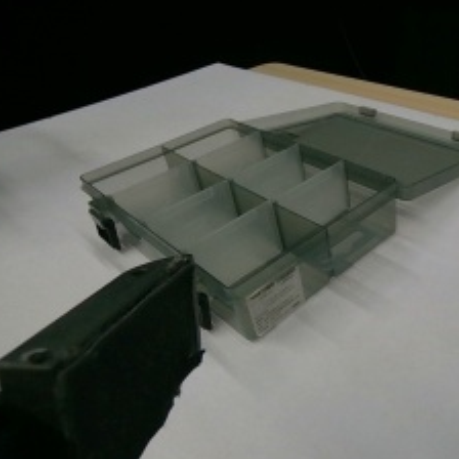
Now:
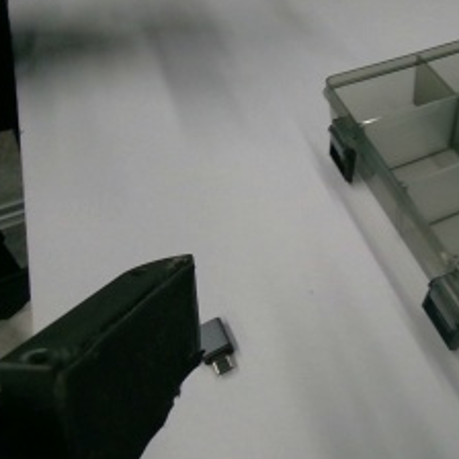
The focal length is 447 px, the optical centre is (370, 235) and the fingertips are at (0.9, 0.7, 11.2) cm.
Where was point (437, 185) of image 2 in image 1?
[173, 215]
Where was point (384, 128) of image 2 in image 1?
[129, 193]
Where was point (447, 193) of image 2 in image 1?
[191, 224]
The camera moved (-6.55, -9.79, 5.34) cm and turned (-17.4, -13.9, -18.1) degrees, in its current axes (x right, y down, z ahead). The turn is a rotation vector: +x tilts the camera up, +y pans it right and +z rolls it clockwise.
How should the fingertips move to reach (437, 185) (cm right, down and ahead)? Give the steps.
In image 1: (173, 215)
Lens distortion: small
Without the rotation = (173, 215) rotated by (17.4, 13.9, 18.1) degrees = (318, 35)
Parallax in y = 35 − 185 = -150 px
Pixels from centre = 35 − 235 = -200 px
Depth = (focal length × move down − pixels from centre × move ahead) ÷ parallax = (447 × (-9.79) − (-200) × 5.34) ÷ (-150) = (-4376.13 − (-1068)) ÷ (-150) = -3308.13 ÷ (-150) = 22.1 cm
Right of the camera = (x − centre x) × depth ÷ focal length = (437 − 370) × 22.1 ÷ 447 = 3.3 cm
Down from the camera = (y − centre y) × depth ÷ focal length = (185 − 235) × 22.1 ÷ 447 = -2.5 cm
Offset = (right, down, depth) − fingertips = (3.3, -2.5, 22.1) − (0.9, 0.7, 11.2) = (2.4, -3.2, 10.9) cm
Between the fingers? no
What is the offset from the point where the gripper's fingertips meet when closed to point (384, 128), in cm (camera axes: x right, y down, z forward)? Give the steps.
In image 1: (129, 193)
Lens distortion: small
Without the rotation = (129, 193) rotated by (17.4, 13.9, 18.1) degrees = (283, 1)
Parallax in y = 1 − 128 = -127 px
Pixels from centre = 1 − 235 = -234 px
Depth = (focal length × move down − pixels from centre × move ahead) ÷ parallax = (447 × (-9.79) − (-234) × 5.34) ÷ (-127) = (-4376.13 − (-1249.56)) ÷ (-127) = -3126.57 ÷ (-127) = 24.6 cm
Right of the camera = (x − centre x) × depth ÷ focal length = (384 − 370) × 24.6 ÷ 447 = 0.8 cm
Down from the camera = (y − centre y) × depth ÷ focal length = (128 − 235) × 24.6 ÷ 447 = -5.9 cm
Offset = (right, down, depth) − fingertips = (0.8, -5.9, 24.6) − (0.9, 0.7, 11.2) = (-0.1, -6.6, 13.4) cm
Between the fingers? no
